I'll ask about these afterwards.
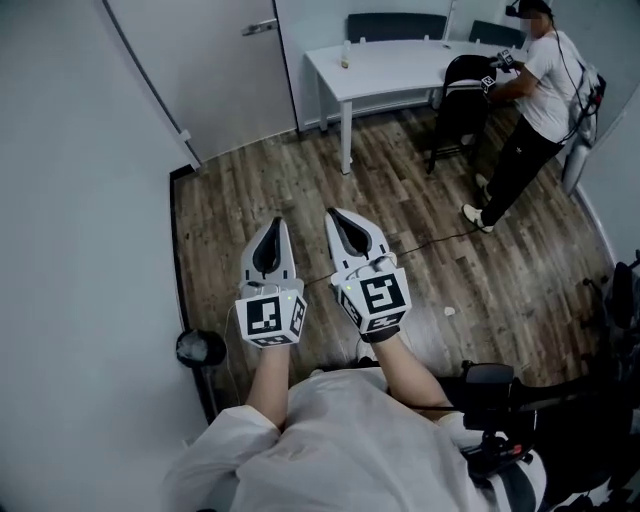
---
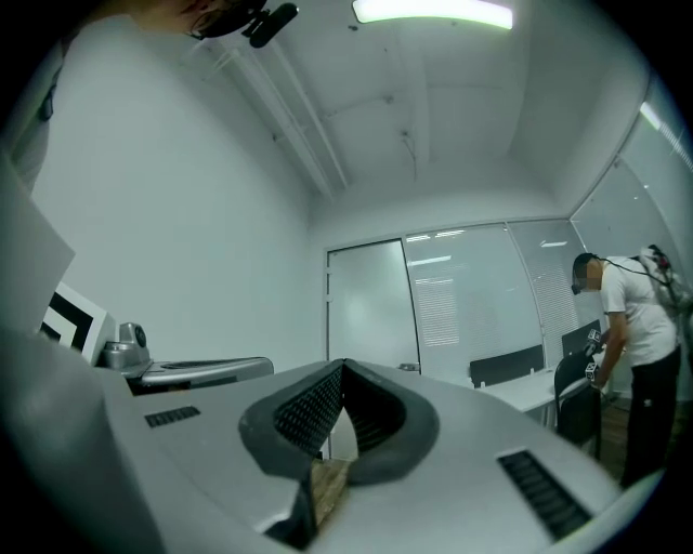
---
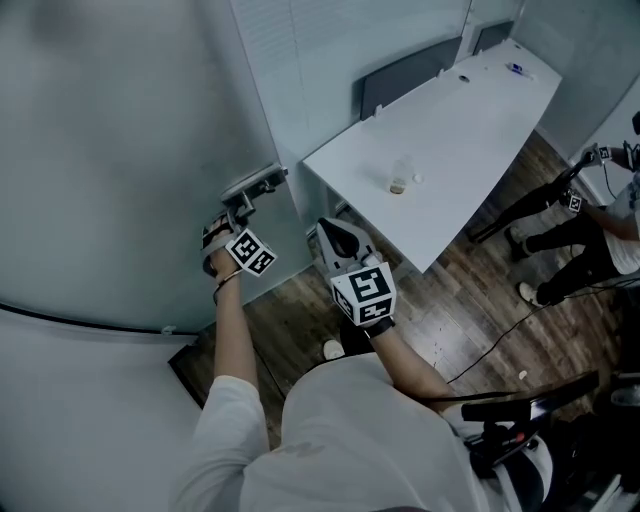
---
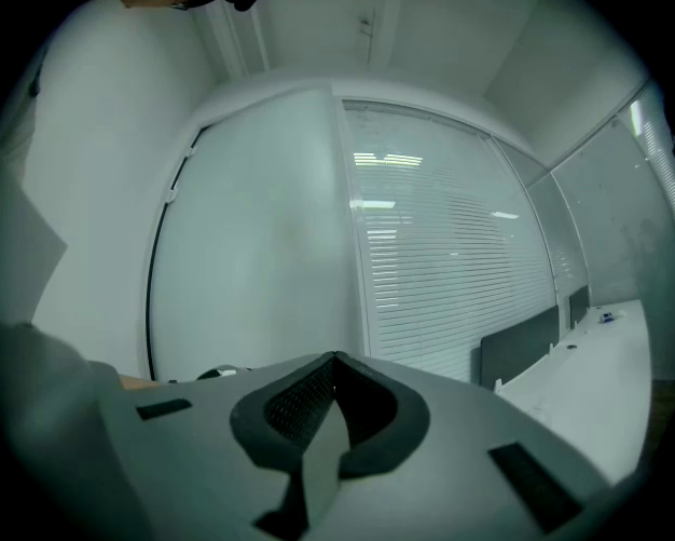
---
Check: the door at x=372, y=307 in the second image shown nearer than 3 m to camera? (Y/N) Y
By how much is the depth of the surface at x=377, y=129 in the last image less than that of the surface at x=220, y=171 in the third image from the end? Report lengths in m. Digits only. 0.23
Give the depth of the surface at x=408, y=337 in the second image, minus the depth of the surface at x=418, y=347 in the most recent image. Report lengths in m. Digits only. 0.92
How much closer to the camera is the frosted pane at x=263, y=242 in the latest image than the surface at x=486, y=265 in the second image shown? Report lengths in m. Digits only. 0.82
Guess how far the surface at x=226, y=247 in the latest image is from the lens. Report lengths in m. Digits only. 0.53
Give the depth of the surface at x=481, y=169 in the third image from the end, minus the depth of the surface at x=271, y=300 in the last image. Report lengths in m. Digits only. 1.18
